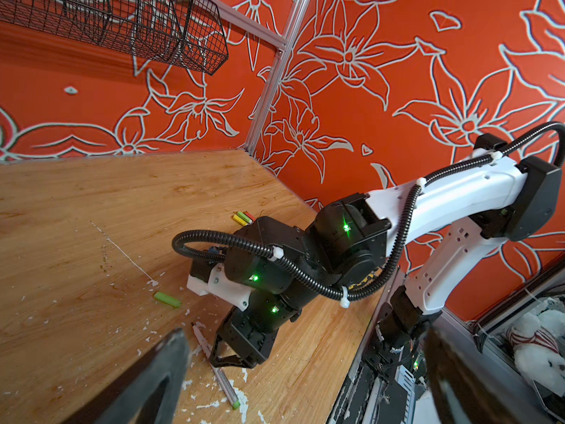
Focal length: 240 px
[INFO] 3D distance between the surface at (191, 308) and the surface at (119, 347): 10 cm.
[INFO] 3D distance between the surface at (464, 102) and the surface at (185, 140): 83 cm.
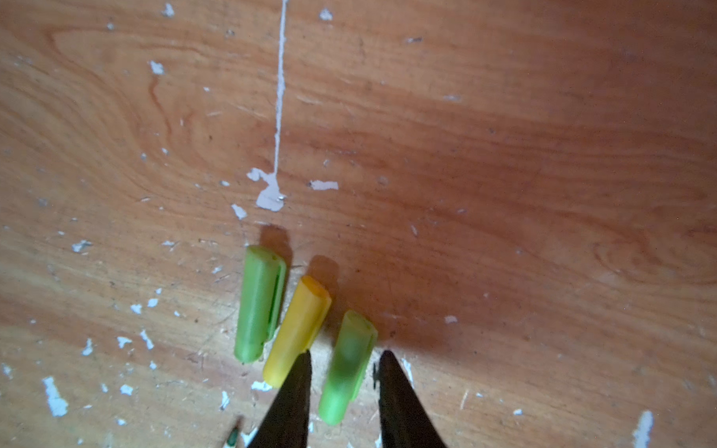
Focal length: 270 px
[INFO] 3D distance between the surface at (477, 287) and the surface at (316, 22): 11 cm.
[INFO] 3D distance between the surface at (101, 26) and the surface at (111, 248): 8 cm.
